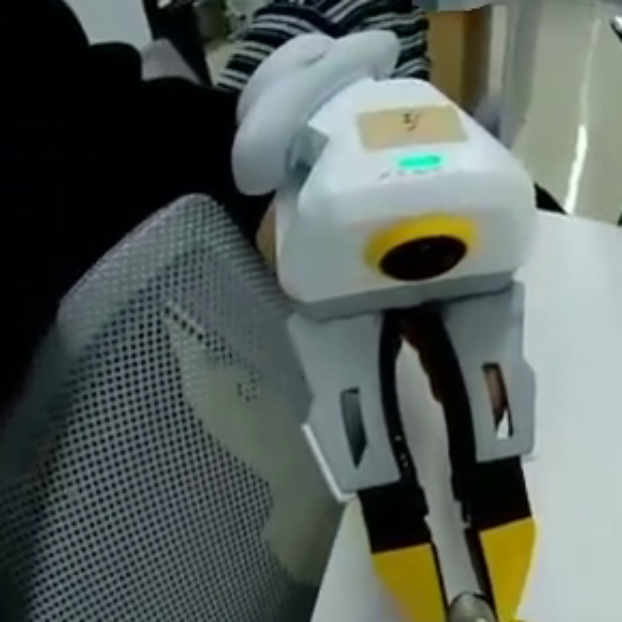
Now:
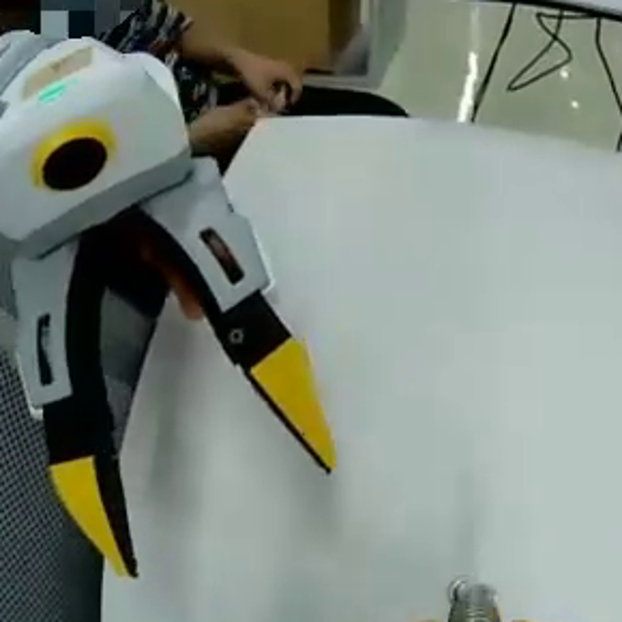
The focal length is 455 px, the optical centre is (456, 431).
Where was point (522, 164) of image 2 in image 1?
out of view
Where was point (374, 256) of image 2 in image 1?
[599, 362]
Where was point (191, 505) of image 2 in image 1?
hidden
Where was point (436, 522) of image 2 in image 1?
out of view
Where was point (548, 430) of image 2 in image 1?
out of view
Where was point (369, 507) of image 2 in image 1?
[601, 594]
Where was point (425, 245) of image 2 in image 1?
out of view
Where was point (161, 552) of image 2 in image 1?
[388, 618]
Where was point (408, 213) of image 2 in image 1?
out of view
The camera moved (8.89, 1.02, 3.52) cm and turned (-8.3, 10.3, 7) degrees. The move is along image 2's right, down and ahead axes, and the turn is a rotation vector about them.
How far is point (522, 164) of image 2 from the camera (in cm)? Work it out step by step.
Match in image 1: out of view, so can't triangulate
Depth by eye ≈ 32.4 cm
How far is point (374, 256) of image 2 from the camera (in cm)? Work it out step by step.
Match in image 1: (599, 362)
Lens distortion: too large to triangulate
Depth by eye ≈ 27.5 cm
